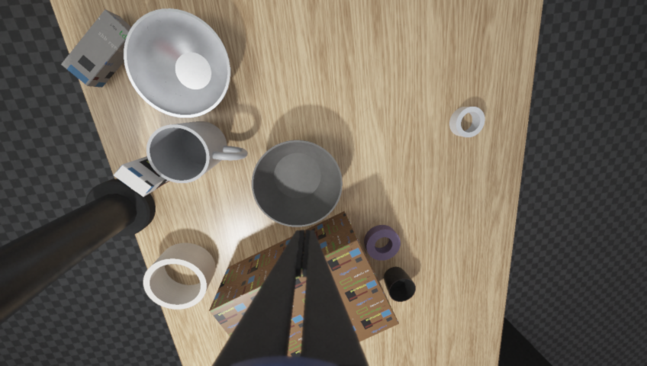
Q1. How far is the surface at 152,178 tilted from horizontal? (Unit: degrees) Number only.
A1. 90

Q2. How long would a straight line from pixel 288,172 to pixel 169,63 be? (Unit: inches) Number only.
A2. 8.7

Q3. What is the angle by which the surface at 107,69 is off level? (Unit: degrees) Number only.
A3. 89

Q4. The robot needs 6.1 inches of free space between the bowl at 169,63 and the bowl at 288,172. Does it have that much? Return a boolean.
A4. False

